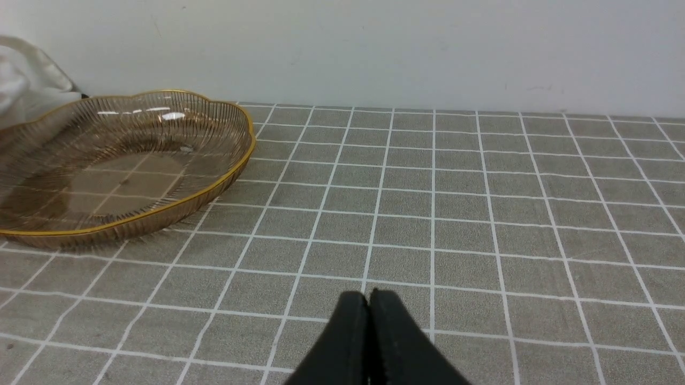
From the camera, how far is the plate located at 123,161? Answer in a sentence.

From the lens, the plate located at 123,161 is about 18.8 inches away.

What distance separates the plate located at 123,161 from the spot at pixel 622,283? Answer in a sentence.

Measured point to point, the plate located at 123,161 and the spot at pixel 622,283 are 17.4 inches apart.

i need the depth for the spot at pixel 188,344
Answer in a sentence.

In this image, the depth of the spot at pixel 188,344 is roughly 11.7 inches.

Looking at this photo, what's the depth of the spot at pixel 211,362? Answer in a sentence.

Judging by eye, the spot at pixel 211,362 is 11.2 inches from the camera.

Tell me how far into the scene the spot at pixel 112,231 sits, measured from the camera. Answer in a sentence.

From the viewpoint of this photo, the spot at pixel 112,231 is 14.3 inches away.

